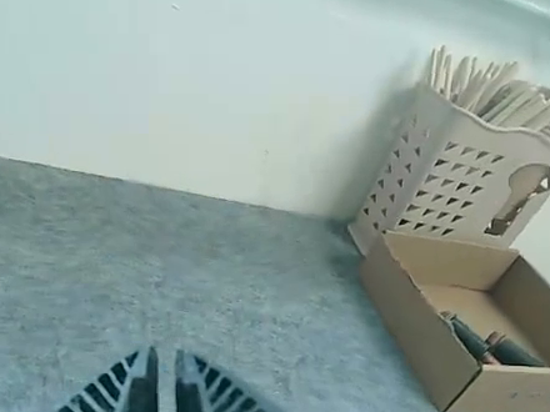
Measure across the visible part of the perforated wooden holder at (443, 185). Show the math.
Physical size ≈ 14.0 cm
Opposite edges: (388, 155), (526, 223)
Size in pixels = √((526 − 388)² + (223 − 155)²) = 154 px
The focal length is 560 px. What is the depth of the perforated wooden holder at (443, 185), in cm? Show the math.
Distance from the camera = focal length × physical size ÷ size in pixels = 560 × 14.0 ÷ 154 = 50.9 cm
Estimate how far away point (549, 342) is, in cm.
49.3
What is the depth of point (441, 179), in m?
0.483
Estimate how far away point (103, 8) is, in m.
0.431
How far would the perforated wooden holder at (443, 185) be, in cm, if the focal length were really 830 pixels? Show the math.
Distance from the camera = focal length × physical size ÷ size in pixels = 830 × 14.0 ÷ 154 = 75.5 cm
